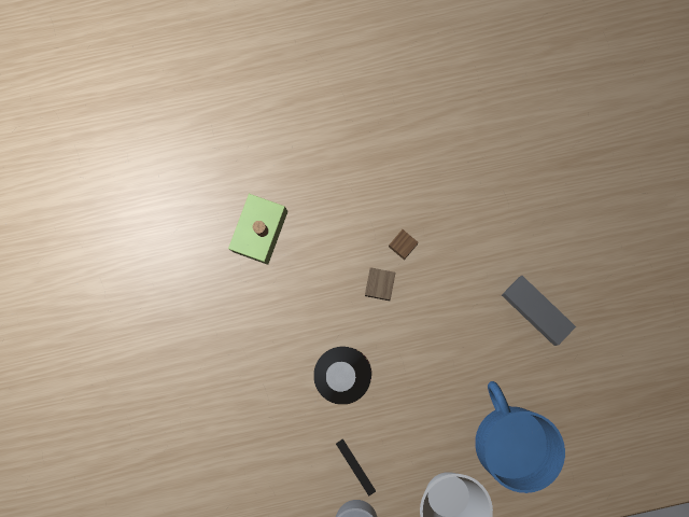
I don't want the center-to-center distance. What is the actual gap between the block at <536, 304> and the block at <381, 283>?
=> Roughly 5 inches.
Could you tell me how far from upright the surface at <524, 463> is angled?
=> Roughly 90 deg.
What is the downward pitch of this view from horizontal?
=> Roughly 84 deg.
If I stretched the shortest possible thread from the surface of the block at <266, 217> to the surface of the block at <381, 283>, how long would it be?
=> Roughly 5 inches.
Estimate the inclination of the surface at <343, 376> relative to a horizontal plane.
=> Roughly 0 deg.
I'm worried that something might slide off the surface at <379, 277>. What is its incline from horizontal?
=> Roughly 0 deg.
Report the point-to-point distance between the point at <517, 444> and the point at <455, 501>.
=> Roughly 4 inches.
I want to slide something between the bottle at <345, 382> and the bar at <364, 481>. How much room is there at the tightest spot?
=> Roughly 2 inches.
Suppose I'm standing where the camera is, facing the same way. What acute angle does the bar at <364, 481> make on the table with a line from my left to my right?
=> Roughly 57 deg.
